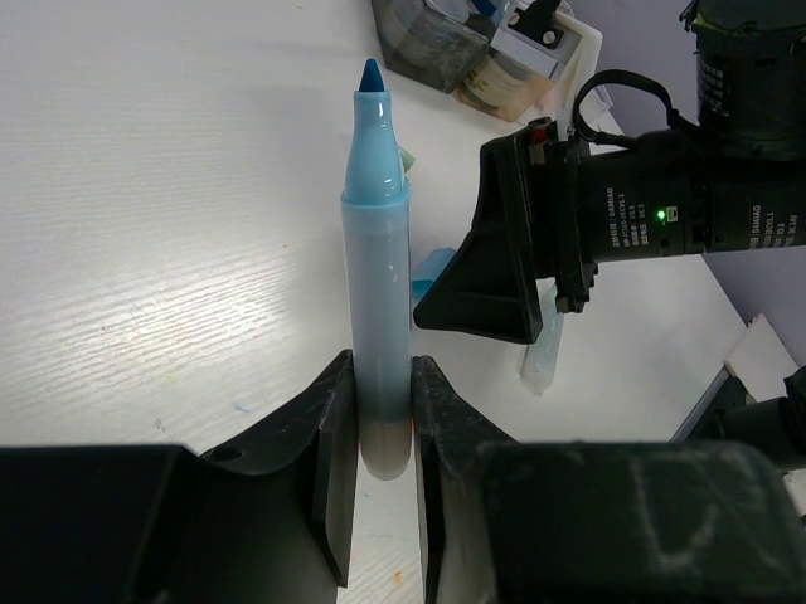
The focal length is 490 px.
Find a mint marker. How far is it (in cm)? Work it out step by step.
Position in the image: (375, 195)
Endpoints: (347, 269), (409, 269)
Size in the image = 409 - 347 = 62 px
Physical size ≈ 1.3 cm
Distance from the camera = focal length * physical size / size in the image = 490 * 1.3 / 62 = 10.3 cm
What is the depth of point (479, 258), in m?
0.26
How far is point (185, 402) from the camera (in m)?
0.22
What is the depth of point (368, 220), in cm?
9.8
